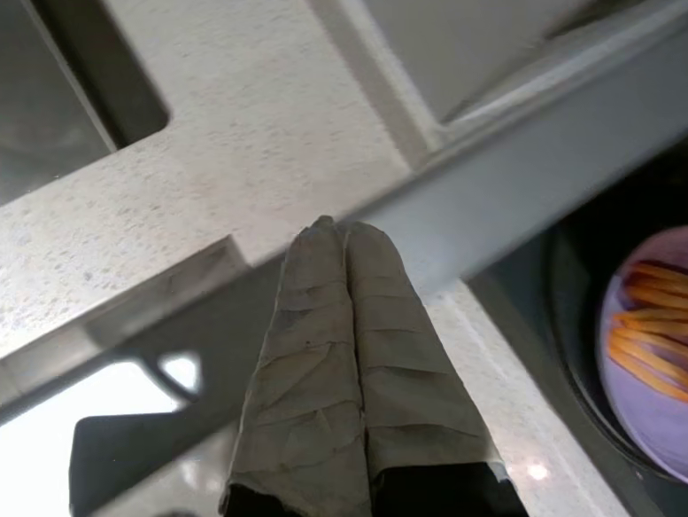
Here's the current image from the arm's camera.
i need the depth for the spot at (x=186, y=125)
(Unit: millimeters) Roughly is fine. 459 millimetres
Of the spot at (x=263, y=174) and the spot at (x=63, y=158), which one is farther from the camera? The spot at (x=63, y=158)
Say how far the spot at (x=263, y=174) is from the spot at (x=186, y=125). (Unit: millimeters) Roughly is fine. 74 millimetres
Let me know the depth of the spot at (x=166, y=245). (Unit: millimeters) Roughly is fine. 433 millimetres
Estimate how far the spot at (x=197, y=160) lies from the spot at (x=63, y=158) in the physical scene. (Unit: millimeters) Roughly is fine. 263 millimetres
